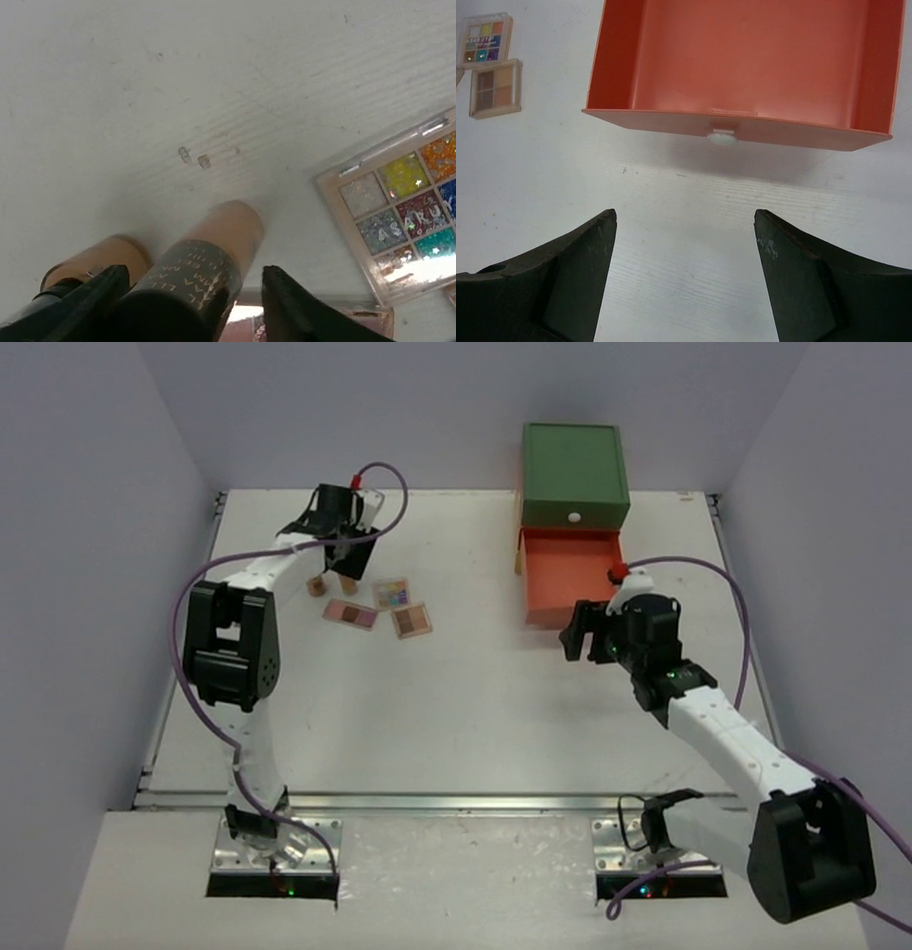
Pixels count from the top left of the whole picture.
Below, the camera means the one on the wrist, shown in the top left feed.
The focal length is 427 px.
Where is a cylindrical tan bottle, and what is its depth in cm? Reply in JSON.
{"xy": [224, 245], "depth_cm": 15.6}
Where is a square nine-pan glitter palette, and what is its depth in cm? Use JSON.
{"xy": [417, 212], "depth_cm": 19.2}
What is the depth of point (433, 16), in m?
0.177
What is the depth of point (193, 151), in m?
0.216
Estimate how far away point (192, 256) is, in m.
0.137
